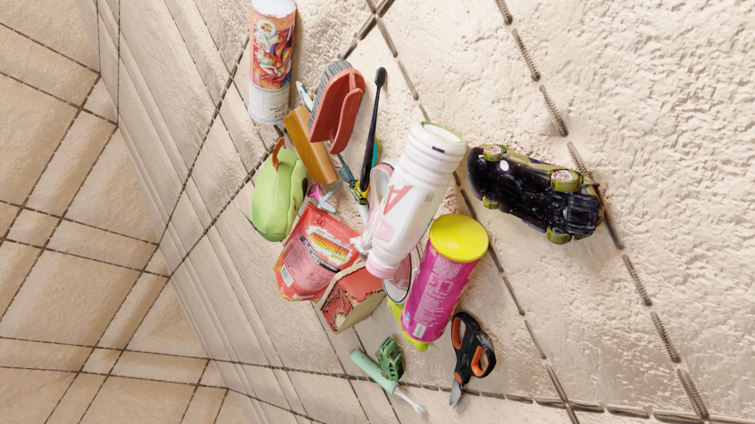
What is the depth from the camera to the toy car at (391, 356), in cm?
97.8
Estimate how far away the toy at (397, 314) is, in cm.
87.7
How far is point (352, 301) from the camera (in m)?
0.91
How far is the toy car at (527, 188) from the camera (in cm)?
54.1
